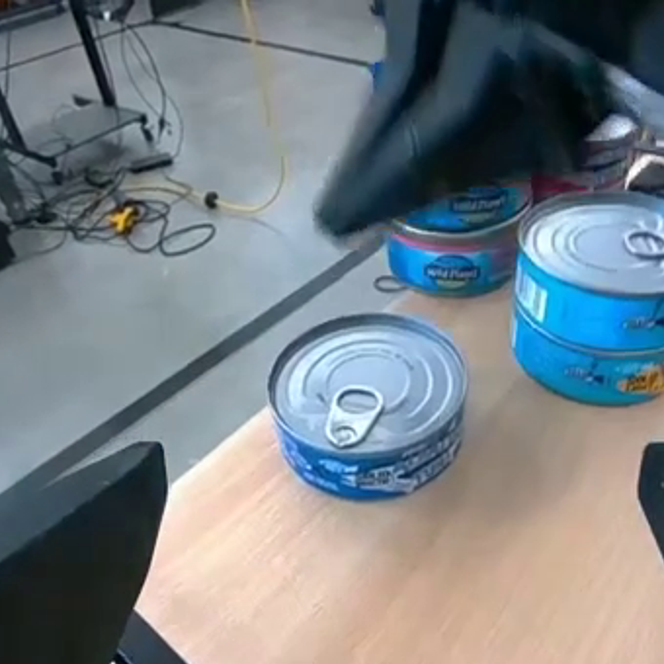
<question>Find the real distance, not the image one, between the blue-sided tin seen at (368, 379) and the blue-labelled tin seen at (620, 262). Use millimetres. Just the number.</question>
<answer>116</answer>
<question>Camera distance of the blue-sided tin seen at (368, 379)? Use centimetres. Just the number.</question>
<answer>27.2</answer>
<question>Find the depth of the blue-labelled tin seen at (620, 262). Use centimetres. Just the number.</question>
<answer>26.4</answer>
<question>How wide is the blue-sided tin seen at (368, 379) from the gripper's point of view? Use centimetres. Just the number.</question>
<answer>7.9</answer>
